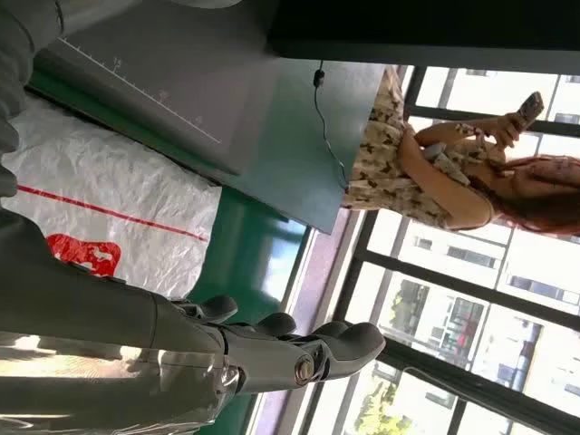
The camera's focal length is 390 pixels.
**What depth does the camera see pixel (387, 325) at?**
The depth is 266.3 centimeters.

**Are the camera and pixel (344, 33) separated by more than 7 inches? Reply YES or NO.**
YES

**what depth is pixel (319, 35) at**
Depth: 40.5 centimeters.

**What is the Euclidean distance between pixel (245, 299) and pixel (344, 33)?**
Roughly 43.5 centimeters.

